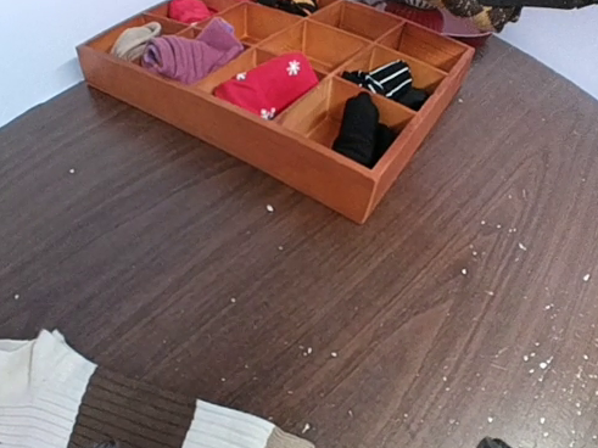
the striped socks at (42,424) depth (cm)	18.6
the spot at pixel (51,264) depth (cm)	26.1
